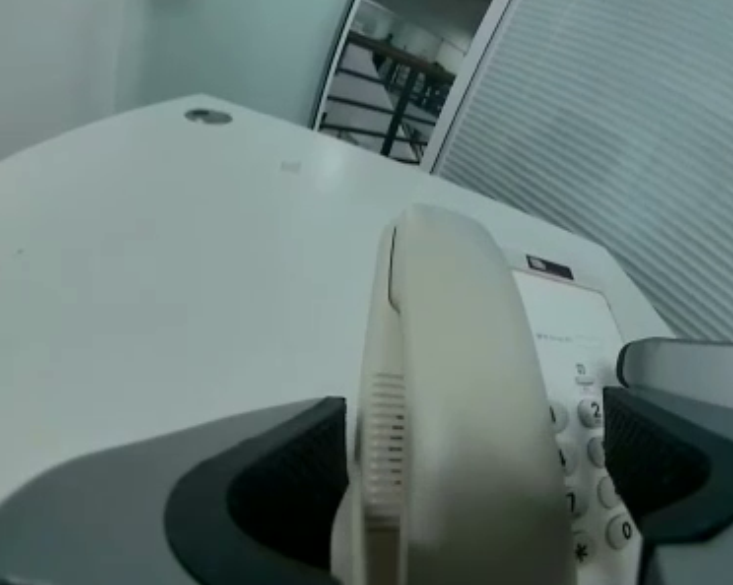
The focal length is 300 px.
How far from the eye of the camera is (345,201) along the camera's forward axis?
290 millimetres

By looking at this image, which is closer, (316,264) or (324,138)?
(316,264)

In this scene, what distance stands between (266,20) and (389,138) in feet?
3.57

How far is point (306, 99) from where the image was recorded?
1.22 m

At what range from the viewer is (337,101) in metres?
1.55

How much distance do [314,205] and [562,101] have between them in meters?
0.55

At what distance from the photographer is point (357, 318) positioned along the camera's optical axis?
19.2cm

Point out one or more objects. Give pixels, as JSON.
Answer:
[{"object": "handset", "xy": [460, 485]}]

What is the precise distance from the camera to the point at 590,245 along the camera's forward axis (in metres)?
0.39

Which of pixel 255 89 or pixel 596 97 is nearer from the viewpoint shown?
pixel 596 97

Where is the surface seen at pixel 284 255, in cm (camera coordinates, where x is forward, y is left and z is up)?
(21.5, 5.8, 2.5)

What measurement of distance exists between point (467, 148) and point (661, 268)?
1.766 feet

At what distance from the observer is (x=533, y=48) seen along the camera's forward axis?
0.44 metres

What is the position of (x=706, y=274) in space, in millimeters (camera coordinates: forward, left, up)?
(284, -558, 4)

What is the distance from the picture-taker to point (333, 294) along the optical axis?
0.660ft

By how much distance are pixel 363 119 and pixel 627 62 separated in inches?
69.38

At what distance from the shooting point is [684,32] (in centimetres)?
18.3

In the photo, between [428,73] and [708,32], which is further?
[428,73]
